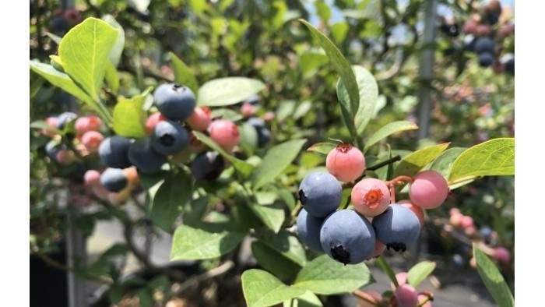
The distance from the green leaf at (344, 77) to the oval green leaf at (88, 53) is 8.2 centimetres.
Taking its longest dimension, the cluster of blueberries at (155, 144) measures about 8.1 centimetres.
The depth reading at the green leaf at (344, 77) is 21.1 centimetres.
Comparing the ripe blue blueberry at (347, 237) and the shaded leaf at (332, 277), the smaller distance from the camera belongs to the ripe blue blueberry.
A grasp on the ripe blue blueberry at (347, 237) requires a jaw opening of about 1.6 centimetres.
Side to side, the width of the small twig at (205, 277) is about 0.6 centimetres.
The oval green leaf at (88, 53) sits 21.4 centimetres from the camera.
